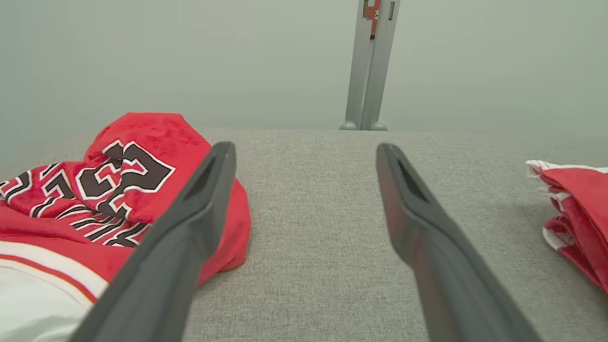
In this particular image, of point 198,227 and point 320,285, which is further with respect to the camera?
point 320,285

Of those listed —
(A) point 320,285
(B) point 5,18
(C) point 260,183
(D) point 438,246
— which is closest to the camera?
(D) point 438,246

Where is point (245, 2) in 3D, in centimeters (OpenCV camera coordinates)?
(-11.1, -32.1, 64.7)

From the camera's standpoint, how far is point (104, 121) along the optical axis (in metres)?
0.75

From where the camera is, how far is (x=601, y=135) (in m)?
0.87

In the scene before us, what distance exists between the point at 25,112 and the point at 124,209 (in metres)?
0.68

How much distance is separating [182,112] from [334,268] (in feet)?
1.96

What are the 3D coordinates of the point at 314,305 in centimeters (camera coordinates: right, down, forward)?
(0.7, 8.9, 24.5)

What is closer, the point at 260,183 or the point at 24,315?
the point at 24,315

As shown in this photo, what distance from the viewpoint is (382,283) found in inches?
10.32

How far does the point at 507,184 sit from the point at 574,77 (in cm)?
60.8

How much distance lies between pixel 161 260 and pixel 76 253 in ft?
0.67

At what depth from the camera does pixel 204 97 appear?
0.74 metres

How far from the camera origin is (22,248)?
232 millimetres

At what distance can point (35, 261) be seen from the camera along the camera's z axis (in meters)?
0.23

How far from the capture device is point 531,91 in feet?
2.59

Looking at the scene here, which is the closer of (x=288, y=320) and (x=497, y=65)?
(x=288, y=320)

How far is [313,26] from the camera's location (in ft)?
2.23

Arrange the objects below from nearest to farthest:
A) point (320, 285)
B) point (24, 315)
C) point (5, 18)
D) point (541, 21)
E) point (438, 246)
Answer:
1. point (438, 246)
2. point (24, 315)
3. point (320, 285)
4. point (5, 18)
5. point (541, 21)

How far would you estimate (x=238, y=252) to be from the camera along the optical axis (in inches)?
10.32

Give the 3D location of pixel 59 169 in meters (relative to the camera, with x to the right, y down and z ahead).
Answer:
(-0.208, -0.001, 0.295)

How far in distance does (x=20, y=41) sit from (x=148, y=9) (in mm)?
269

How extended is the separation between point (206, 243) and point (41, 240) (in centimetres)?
22.0
